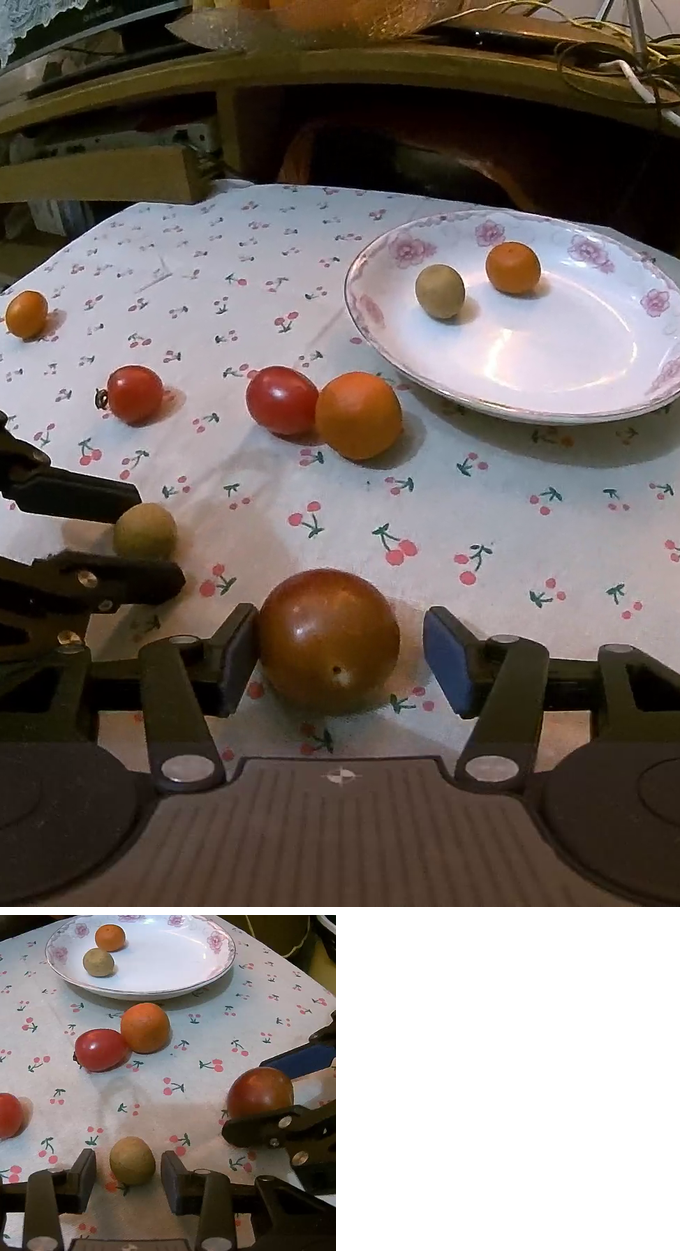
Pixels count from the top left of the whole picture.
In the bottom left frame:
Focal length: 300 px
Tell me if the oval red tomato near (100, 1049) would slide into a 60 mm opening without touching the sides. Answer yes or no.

yes

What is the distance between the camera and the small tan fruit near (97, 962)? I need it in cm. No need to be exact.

Roughly 25 cm.

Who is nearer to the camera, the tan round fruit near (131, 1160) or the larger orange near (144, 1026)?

It's the tan round fruit.

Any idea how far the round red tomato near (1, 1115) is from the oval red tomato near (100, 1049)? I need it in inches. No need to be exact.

Roughly 3 in.

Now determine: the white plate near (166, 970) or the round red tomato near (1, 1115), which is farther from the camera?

The white plate, by depth.

